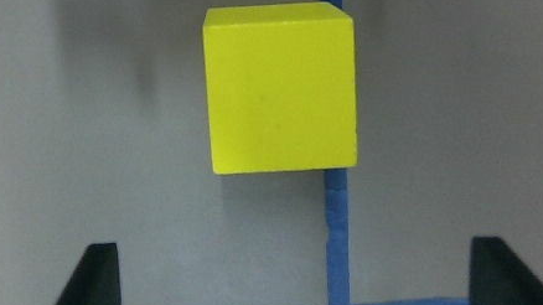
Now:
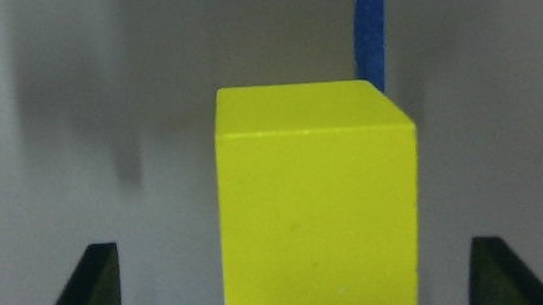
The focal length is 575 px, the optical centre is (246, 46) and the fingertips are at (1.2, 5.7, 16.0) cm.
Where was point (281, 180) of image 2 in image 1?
[251, 60]
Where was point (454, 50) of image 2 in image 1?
out of view
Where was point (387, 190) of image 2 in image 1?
[331, 68]
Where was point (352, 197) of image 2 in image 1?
[306, 74]
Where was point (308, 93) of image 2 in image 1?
[278, 9]
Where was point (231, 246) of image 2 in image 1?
[216, 111]
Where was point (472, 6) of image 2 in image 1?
out of view
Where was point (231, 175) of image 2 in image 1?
[214, 56]
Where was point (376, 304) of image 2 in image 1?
[325, 156]
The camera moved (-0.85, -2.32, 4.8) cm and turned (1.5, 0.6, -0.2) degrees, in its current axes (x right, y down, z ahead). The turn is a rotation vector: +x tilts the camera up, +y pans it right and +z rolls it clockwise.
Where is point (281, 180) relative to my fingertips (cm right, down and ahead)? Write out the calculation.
Same point in image 1: (251, 60)
Lens distortion: small
With the camera's turn undone = (251, 60) rotated by (-1.5, -0.6, 0.2) degrees = (245, 75)
Disparity in y = 75 - 180 = -105 px
Pixels from centre = 75 - 46 = 29 px
Depth = (focal length * move down - pixels from centre * move ahead) / disparity = (575 * (-2.32) - 29 * 4.8) / (-105) = (-1334 - 139.2) / (-105) = -1473.2 / (-105) = 14.0 cm
Right of the camera = (x - centre x) * depth / focal length = (281 - 246) * 14.0 / 575 = 0.9 cm
Down from the camera = (y - centre y) * depth / focal length = (180 - 46) * 14.0 / 575 = 3.3 cm
From the fingertips = (right, down, depth) - fingertips = (0.9, 3.3, 14.0) - (1.2, 5.7, 16.0) = (-0.3, -2.4, -2.0) cm
Is that point where the fingertips would close? no
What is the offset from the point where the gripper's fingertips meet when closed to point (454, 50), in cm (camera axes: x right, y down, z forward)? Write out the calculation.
Same point in image 1: out of view, so can't triangulate
Estimated depth ~ 18.9 cm
Right of the camera = (x - centre x) * depth / focal length = (454 - 246) * 18.9 / 575 = 6.8 cm
Down from the camera = (y - centre y) * depth / focal length = (50 - 46) * 18.9 / 575 = 0.1 cm
From the fingertips = (right, down, depth) - fingertips = (6.8, 0.1, 18.9) - (1.2, 5.7, 16.0) = (5.6, -5.6, 2.9) cm
Is that point where the fingertips would close? no
